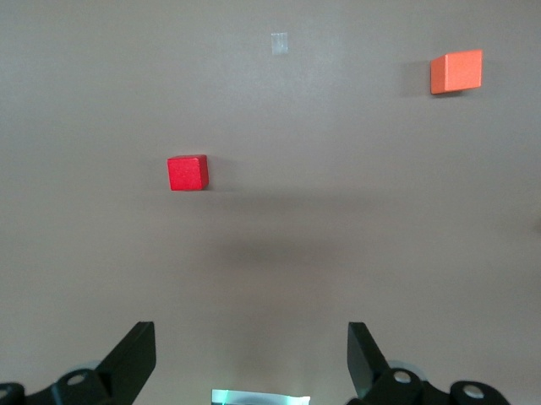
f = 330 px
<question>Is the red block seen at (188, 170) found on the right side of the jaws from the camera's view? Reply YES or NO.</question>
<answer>NO</answer>
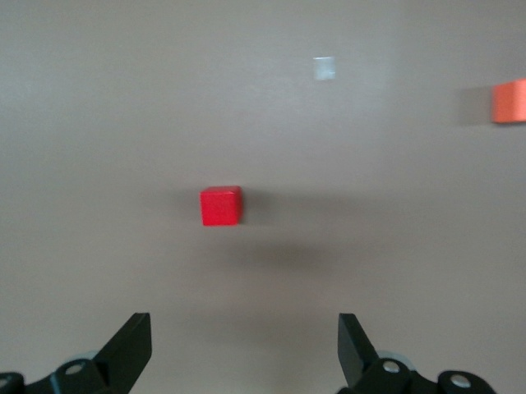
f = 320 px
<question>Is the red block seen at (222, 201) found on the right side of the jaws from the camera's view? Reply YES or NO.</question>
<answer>NO</answer>
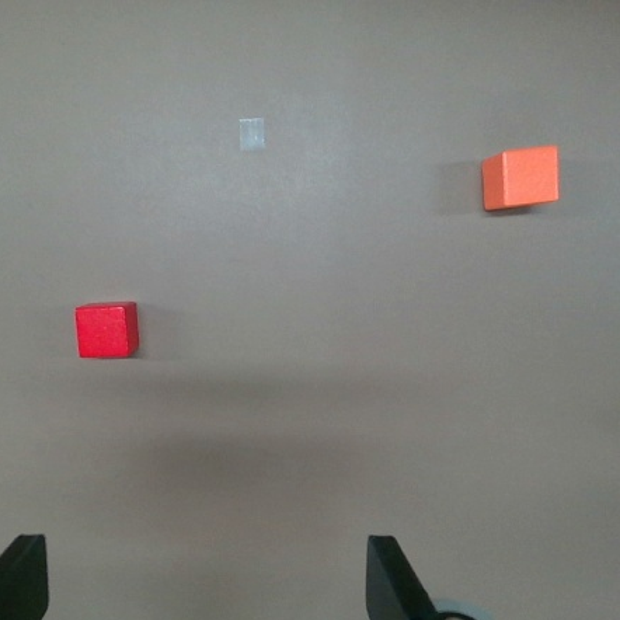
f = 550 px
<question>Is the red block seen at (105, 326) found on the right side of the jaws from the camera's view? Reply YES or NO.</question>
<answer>NO</answer>
